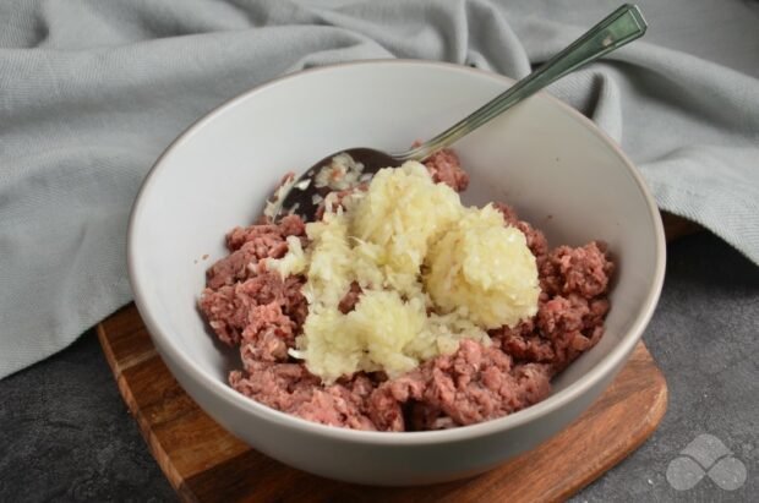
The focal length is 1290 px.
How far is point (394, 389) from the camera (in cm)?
47.5
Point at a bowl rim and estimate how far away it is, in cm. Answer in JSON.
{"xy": [394, 437], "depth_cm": 44.1}
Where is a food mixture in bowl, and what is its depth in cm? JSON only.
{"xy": [402, 305], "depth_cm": 51.2}
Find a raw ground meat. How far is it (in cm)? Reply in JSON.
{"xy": [426, 386], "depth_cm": 48.1}
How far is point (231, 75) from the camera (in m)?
0.68
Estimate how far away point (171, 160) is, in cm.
54.3
